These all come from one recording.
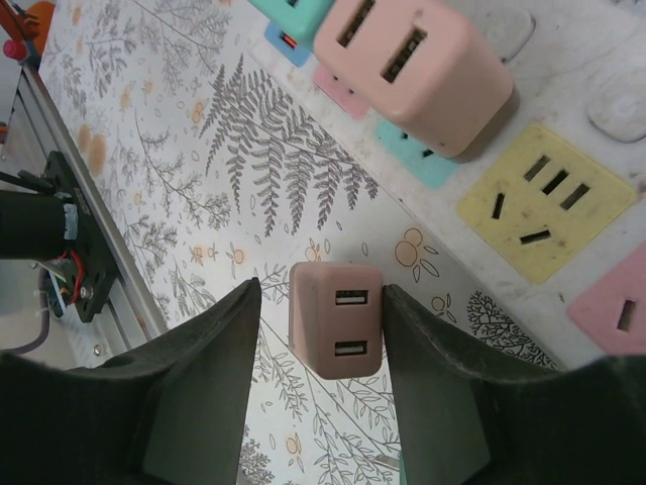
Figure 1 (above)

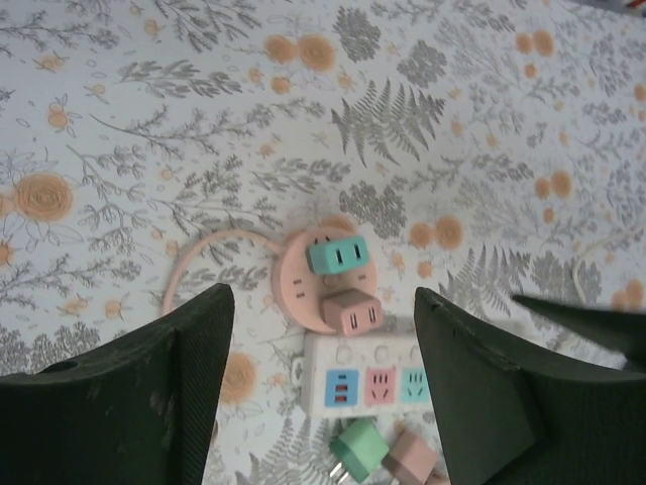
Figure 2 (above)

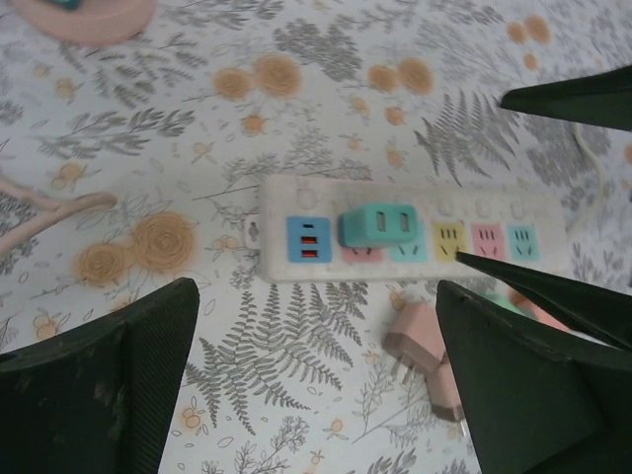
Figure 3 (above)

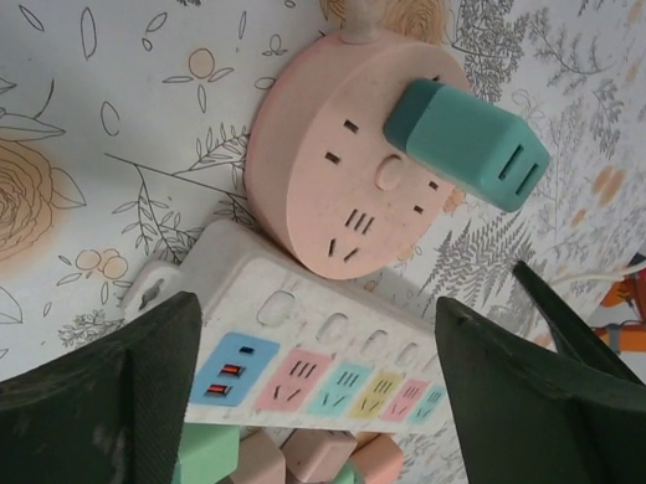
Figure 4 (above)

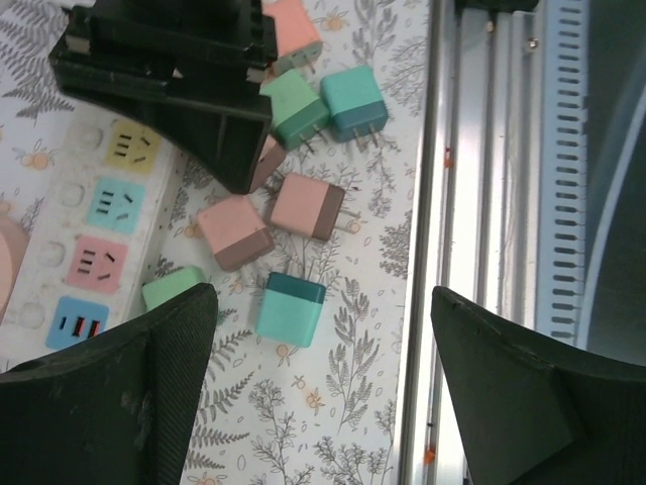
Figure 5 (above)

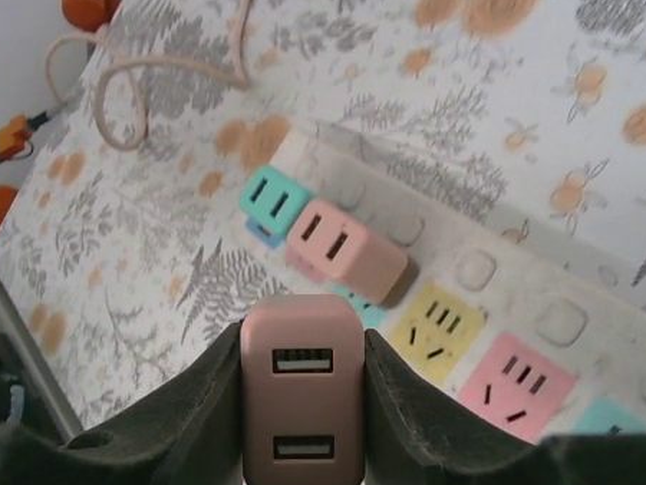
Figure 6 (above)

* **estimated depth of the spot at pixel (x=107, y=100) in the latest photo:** 59.0 cm
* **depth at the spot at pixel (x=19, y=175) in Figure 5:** 29.7 cm
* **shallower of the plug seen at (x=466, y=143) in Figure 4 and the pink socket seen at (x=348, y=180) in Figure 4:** The plug
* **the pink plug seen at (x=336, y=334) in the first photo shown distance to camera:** 13.9 cm
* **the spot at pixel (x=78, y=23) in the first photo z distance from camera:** 41.9 cm
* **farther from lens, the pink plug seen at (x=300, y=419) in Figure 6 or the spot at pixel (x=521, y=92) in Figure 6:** The spot at pixel (x=521, y=92) in Figure 6
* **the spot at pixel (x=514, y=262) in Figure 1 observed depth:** 11.3 cm
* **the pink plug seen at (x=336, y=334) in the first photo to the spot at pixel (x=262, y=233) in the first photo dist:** 10.1 cm
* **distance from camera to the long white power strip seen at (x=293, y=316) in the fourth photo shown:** 20.1 cm
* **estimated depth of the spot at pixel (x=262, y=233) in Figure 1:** 22.4 cm
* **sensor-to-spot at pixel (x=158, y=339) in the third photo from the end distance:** 11.0 cm
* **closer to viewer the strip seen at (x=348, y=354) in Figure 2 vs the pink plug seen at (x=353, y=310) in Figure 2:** The pink plug
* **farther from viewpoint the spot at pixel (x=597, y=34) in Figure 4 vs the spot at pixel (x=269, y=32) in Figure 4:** The spot at pixel (x=597, y=34) in Figure 4
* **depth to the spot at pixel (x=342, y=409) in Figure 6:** 11.6 cm
